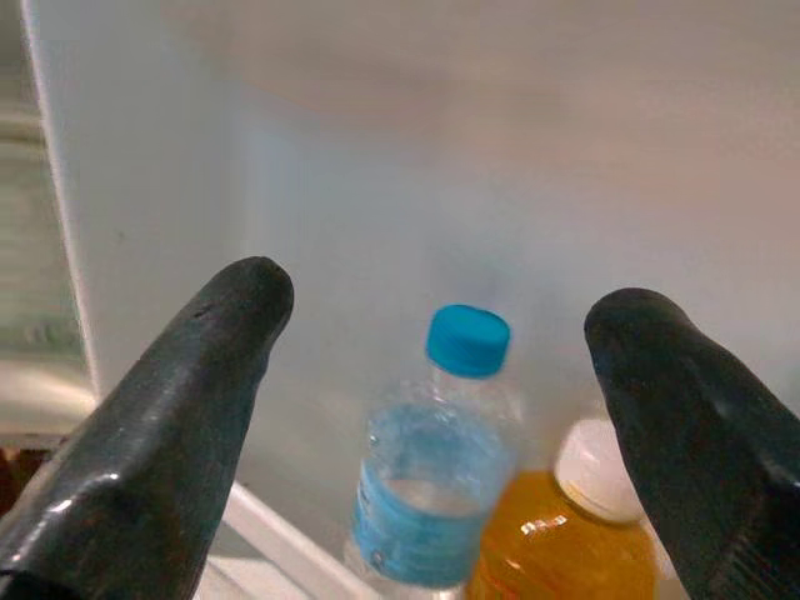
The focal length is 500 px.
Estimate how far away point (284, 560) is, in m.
0.20
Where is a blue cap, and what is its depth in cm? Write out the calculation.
Position in the image: (468, 336)
Edge pixels: (428, 332), (506, 351)
Span in the image = √((506 - 428)² + (351 - 332)²) = 80 px
Real span ≈ 2.6 cm
Distance from the camera = focal length · real span / span in the image = 500 · 2.6 / 80 = 16.2 cm
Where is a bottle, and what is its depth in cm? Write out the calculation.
Position in the image: (440, 463)
Edge pixels: (369, 440), (515, 468)
Span in the image = √((515 - 369)² + (468 - 440)²) = 149 px
Real span ≈ 5.6 cm
Distance from the camera = focal length · real span / span in the image = 500 · 5.6 / 149 = 18.8 cm
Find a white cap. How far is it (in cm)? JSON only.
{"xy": [593, 478], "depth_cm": 14.0}
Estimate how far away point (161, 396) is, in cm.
6.1
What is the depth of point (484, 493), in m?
0.17
